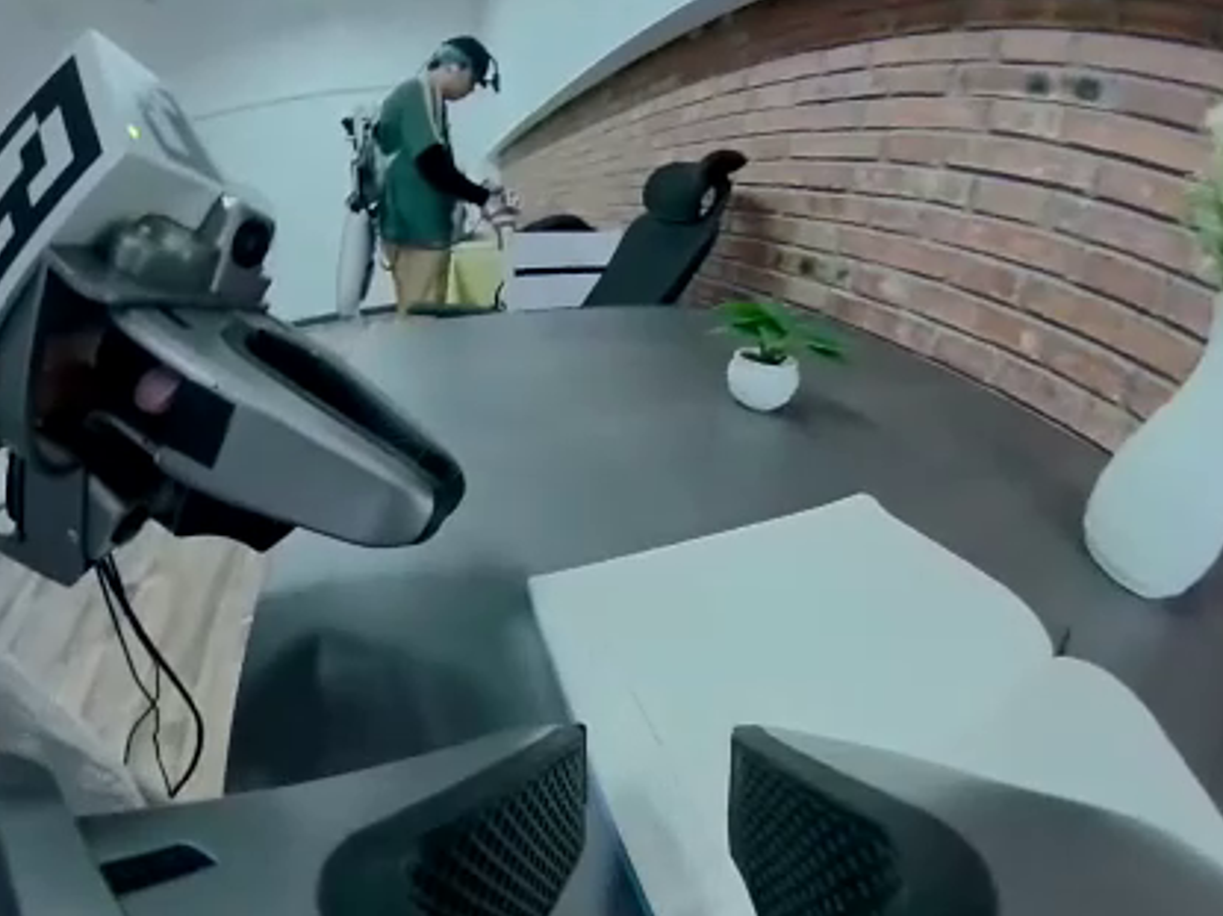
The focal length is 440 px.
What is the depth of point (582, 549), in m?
0.228
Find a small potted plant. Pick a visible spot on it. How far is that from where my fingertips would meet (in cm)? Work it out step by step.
Where the fingertips would meet: at (629, 720), depth ~ 10.7 cm
Small potted plant: at (761, 375), depth ~ 36.6 cm
Forward = object depth - fingertip depth = 36.6 - 10.7 = 25.9 cm
Right of the fingertips ~ 9.7 cm
Down from the fingertips ~ -16.9 cm
Straight-line distance = sqrt(forward**2 + right**2 + down**2) = sqrt(25.9**2 + 9.7**2 + (-16.9)**2) = 32.4 cm
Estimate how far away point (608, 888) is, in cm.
10.8
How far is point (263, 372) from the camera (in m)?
0.096
